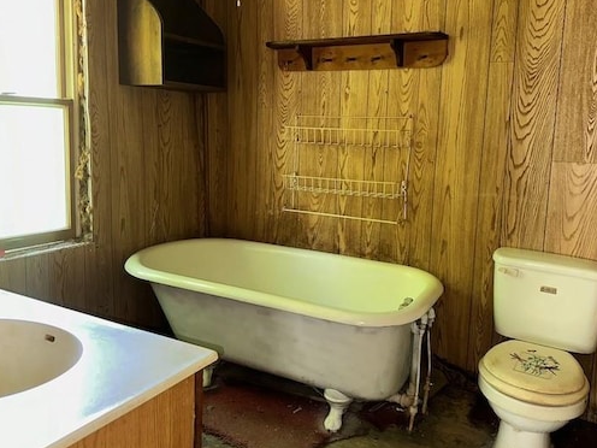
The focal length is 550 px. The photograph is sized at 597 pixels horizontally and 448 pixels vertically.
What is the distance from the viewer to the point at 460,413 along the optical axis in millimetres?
2563

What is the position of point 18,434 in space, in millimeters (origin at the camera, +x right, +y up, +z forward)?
(-473, -355, 961)

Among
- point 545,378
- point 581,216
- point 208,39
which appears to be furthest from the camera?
point 208,39

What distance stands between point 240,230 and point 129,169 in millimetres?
783

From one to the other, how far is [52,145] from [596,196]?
100 inches

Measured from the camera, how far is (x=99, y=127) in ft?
9.17

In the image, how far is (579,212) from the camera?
243 cm

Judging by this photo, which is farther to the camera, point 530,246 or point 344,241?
point 344,241

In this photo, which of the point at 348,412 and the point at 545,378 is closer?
the point at 545,378

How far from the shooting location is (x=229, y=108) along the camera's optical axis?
335cm

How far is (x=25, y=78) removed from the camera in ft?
8.37

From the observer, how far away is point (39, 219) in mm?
2700

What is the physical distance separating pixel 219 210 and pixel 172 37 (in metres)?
1.12

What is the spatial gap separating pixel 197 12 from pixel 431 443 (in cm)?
251

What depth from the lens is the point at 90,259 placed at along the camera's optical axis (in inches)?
113

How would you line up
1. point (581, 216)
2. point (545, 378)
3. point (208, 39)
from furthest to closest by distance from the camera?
1. point (208, 39)
2. point (581, 216)
3. point (545, 378)

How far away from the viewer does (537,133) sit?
2.48 metres

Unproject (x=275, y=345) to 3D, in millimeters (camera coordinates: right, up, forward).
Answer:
(-103, -534, 2467)

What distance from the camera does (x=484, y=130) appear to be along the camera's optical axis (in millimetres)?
2597

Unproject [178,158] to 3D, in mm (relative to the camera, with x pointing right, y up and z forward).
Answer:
(-714, 393, 3289)

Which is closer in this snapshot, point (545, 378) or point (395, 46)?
point (545, 378)

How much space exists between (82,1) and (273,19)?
1022 millimetres

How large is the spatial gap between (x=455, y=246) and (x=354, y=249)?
0.57 meters
